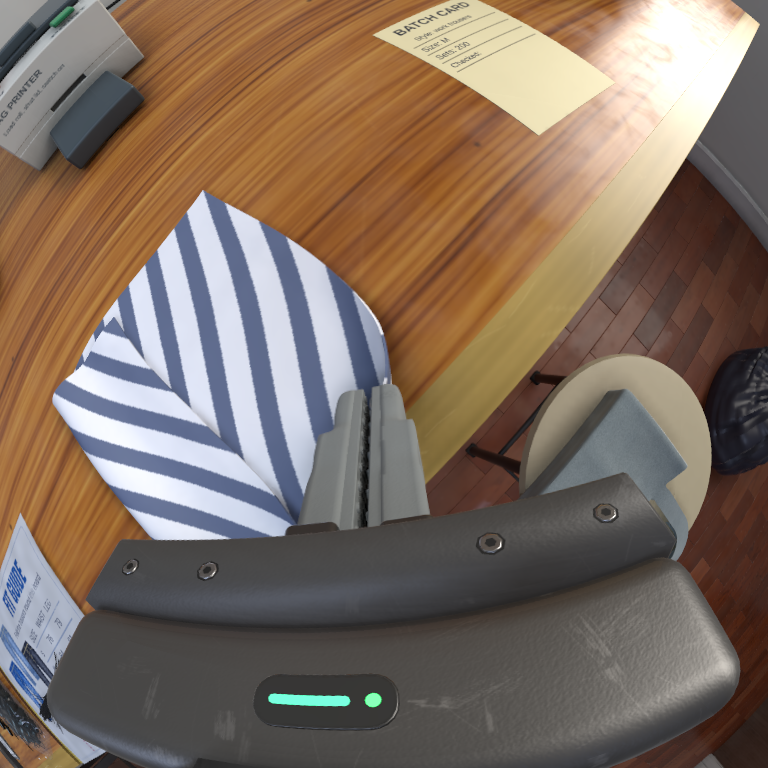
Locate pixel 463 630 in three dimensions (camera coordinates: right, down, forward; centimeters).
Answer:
(1.0, 3.3, 4.2)

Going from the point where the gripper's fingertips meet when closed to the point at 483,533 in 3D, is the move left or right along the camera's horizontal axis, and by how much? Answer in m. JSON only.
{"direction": "right", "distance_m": 0.021}

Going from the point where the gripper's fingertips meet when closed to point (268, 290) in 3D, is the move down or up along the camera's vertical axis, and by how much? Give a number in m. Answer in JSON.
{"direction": "up", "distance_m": 0.058}

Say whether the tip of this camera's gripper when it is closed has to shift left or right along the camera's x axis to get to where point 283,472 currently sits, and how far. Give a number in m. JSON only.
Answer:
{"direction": "left", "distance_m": 0.045}

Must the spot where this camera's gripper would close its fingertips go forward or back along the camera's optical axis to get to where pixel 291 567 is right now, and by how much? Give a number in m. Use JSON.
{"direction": "back", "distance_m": 0.094}

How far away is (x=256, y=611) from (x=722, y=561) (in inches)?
57.72

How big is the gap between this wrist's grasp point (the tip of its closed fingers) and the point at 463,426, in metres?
0.05

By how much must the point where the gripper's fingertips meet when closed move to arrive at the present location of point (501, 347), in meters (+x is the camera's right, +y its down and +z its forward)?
(0.060, -0.027, 0.021)

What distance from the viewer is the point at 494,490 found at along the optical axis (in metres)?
0.89

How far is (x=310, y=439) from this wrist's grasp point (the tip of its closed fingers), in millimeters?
43

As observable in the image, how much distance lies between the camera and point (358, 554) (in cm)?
5.9

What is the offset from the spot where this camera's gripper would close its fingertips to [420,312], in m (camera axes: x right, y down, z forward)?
(0.022, -0.044, 0.026)

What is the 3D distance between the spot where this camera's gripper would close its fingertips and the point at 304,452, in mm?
48

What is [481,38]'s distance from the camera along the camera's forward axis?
0.614 feet

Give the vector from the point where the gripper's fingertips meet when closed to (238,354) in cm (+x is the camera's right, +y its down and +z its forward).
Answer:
(-7.0, -2.5, 3.2)

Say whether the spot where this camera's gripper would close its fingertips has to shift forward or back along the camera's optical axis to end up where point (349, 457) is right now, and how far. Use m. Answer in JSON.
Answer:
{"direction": "back", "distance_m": 0.045}

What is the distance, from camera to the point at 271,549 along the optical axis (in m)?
0.06

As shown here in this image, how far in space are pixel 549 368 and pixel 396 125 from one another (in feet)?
2.72

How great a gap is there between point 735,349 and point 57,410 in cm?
150.6

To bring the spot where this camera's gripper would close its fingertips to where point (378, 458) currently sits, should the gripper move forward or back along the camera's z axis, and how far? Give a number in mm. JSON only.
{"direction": "back", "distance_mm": 48}
